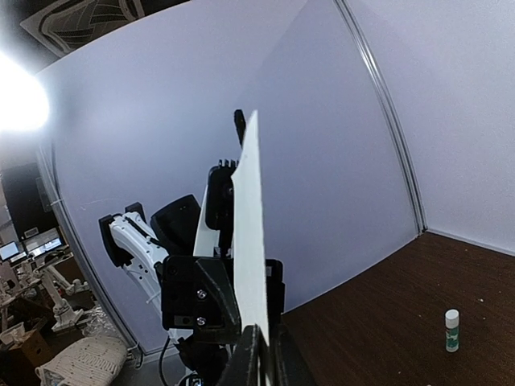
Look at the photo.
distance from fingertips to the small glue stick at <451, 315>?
42.0 centimeters
